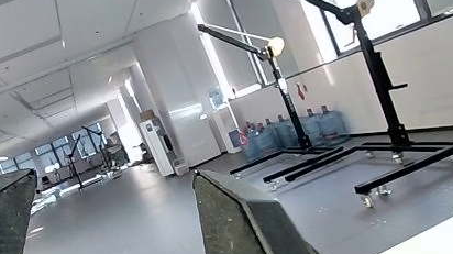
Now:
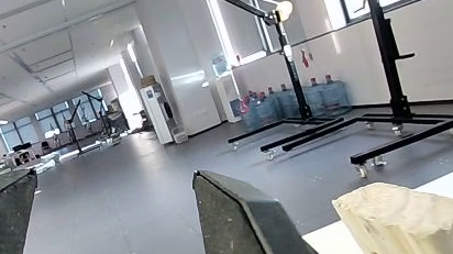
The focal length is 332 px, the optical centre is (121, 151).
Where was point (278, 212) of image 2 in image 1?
on the gripper
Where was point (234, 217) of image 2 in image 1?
on the gripper
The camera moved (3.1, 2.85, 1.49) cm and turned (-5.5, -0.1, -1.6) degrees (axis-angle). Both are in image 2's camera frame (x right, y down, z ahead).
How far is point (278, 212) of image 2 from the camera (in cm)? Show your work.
Same point in image 1: it moves with the camera, so can't triangulate
Depth ≈ 6.8 cm
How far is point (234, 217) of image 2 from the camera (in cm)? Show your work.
Same point in image 1: it moves with the camera, so can't triangulate
Depth ≈ 7.2 cm
